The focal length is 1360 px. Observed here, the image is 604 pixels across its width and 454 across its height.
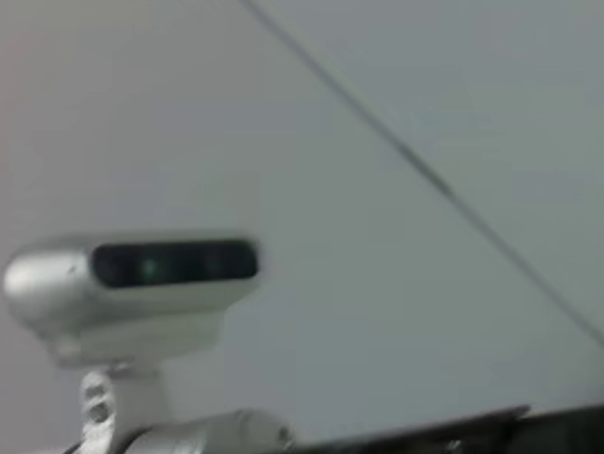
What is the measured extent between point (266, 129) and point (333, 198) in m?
0.059

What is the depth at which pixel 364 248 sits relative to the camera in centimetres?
84.5

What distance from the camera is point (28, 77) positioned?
79.6 cm

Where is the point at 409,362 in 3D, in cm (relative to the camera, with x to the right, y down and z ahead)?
(6.8, 8.6, 86.0)

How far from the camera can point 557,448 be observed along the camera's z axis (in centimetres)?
39.0

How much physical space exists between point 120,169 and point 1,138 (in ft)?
0.219

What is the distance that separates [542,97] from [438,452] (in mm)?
486

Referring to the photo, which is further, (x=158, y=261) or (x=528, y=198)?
(x=528, y=198)

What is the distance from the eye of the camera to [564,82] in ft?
2.785

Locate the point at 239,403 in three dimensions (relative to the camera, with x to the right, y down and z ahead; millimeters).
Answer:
(-38, 108, 840)

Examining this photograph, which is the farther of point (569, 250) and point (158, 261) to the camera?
point (569, 250)

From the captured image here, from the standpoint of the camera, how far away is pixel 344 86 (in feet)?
2.727

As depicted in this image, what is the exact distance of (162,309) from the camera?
0.479m

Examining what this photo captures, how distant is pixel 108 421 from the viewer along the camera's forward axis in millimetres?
490

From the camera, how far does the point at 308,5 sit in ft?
2.696

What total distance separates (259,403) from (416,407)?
10.1 centimetres

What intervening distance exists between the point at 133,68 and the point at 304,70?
99mm

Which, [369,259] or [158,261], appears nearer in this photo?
[158,261]

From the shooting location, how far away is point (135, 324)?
18.94 inches

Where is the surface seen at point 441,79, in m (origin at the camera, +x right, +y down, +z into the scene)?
(0.086, -0.091, 0.840)

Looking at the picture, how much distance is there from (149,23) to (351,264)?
7.32 inches
